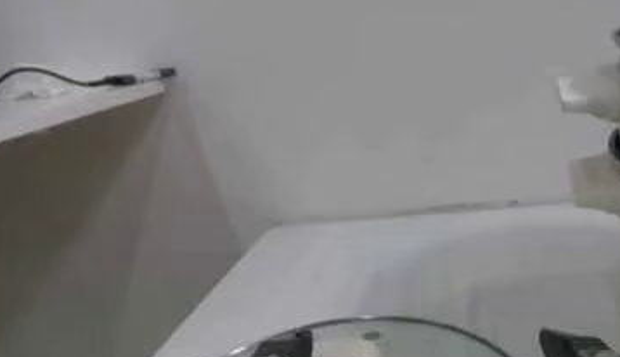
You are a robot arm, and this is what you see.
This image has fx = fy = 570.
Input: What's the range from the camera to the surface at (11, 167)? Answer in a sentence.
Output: The surface at (11, 167) has a depth from the camera of 86.5 cm.
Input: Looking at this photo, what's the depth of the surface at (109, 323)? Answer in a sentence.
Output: The surface at (109, 323) lies at roughly 90.3 cm from the camera.
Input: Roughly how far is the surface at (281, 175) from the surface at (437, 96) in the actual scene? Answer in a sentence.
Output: The actual distance between the surface at (281, 175) and the surface at (437, 96) is close to 22.9 cm.
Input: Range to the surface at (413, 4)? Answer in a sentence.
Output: The surface at (413, 4) lies at roughly 65.4 cm from the camera.
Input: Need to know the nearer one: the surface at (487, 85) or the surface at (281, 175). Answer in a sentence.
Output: Of the surface at (487, 85) and the surface at (281, 175), the camera is closer to the surface at (487, 85).
